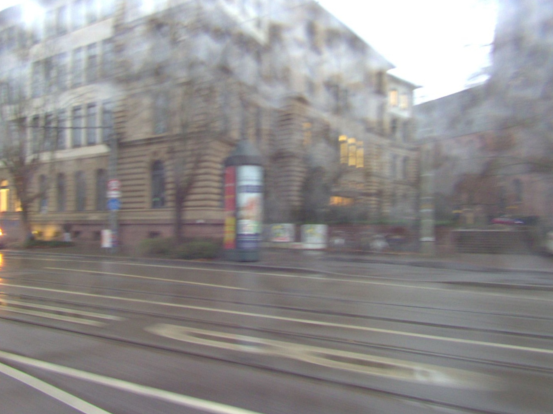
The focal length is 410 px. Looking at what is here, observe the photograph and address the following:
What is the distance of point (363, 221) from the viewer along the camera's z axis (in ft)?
78.1

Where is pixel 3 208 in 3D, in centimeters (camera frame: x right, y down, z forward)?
(-2446, 13, 3424)

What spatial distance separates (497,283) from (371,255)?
9.68 m

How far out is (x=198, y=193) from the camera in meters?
24.5

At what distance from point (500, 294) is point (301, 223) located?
16128 mm

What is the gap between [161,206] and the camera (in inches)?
1031

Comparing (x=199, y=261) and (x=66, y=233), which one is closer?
(x=199, y=261)

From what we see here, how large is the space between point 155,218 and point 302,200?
9.51m

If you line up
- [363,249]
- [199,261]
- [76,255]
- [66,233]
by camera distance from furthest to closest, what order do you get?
[66,233]
[363,249]
[76,255]
[199,261]

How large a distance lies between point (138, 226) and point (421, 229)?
1703 centimetres

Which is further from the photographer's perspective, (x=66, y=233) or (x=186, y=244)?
(x=66, y=233)

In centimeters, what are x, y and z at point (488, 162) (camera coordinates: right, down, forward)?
(1387, -287, 2907)

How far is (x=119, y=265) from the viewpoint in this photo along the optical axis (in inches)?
594

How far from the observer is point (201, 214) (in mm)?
24319

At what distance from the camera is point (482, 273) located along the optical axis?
1359 cm

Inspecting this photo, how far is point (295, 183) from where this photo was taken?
3206cm

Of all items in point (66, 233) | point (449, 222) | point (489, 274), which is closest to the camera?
point (489, 274)

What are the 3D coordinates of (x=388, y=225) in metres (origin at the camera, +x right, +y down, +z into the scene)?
(6.06, 1.00, 23.19)

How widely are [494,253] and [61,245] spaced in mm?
25429

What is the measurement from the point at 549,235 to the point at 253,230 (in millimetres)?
14359

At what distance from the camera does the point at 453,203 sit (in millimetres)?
22829

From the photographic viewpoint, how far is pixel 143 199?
86.2ft

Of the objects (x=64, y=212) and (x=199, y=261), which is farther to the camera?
(x=64, y=212)
